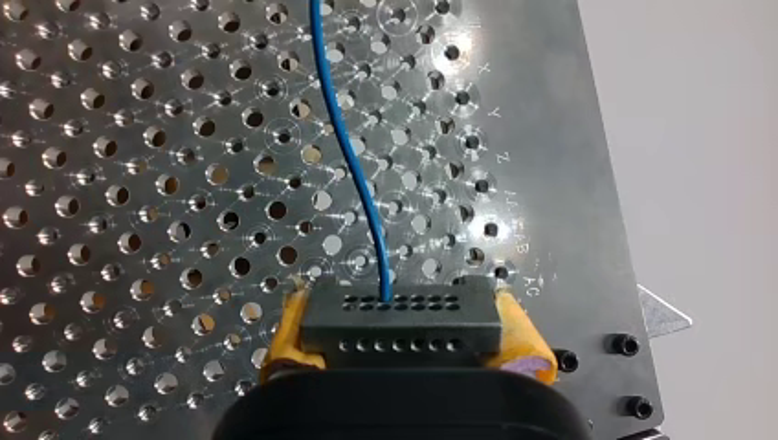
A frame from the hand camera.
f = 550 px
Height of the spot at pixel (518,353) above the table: 134 millimeters
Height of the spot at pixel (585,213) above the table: 0 millimeters
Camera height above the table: 239 millimeters
